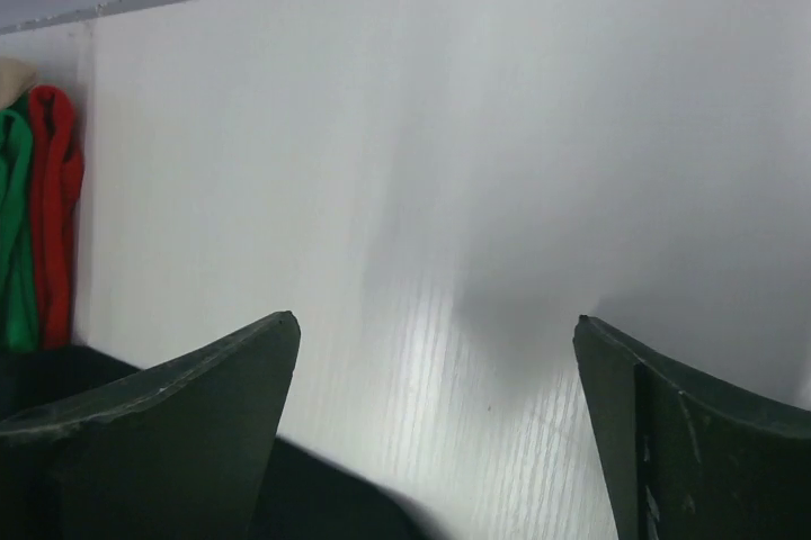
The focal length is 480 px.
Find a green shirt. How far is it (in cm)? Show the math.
Location: (7, 225)
Edges: (11, 108), (11, 350)
Apparent size = 350 - 108 = 242 px
Physical size ≈ 15.3 cm
Depth = focal length · physical size / apparent size = 480 · 15.3 / 242 = 30.3 cm
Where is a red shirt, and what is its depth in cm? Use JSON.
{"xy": [56, 214], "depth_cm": 31.3}
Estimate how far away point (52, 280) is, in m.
0.316
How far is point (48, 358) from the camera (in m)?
0.318
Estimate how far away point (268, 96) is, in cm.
23.6
